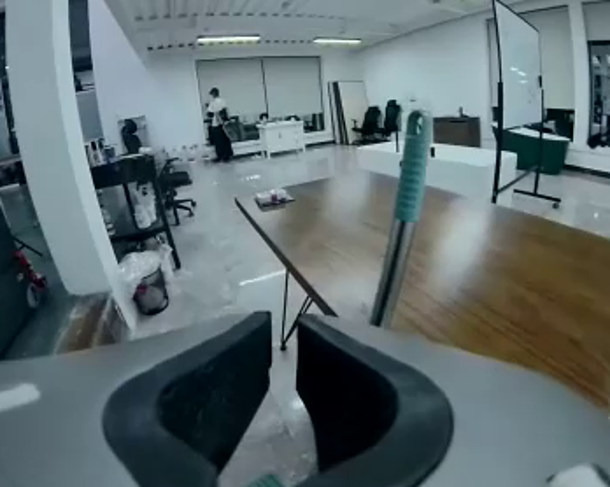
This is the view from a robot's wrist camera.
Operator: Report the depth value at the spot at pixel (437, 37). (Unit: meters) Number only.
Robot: 3.68
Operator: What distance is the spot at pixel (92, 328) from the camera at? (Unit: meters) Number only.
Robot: 0.93
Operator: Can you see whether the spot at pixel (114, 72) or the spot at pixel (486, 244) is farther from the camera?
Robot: spot at pixel (114, 72)
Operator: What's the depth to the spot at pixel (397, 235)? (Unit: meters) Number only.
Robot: 0.24
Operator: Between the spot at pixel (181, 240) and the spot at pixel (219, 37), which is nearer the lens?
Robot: spot at pixel (181, 240)
